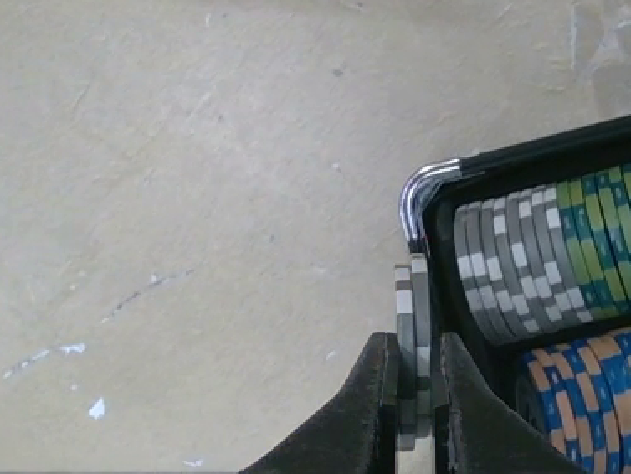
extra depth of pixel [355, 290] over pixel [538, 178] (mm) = 41
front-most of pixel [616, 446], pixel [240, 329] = pixel [616, 446]
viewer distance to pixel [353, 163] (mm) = 235
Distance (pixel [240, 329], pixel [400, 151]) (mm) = 78
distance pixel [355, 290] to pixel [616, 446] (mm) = 94
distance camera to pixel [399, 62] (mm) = 232
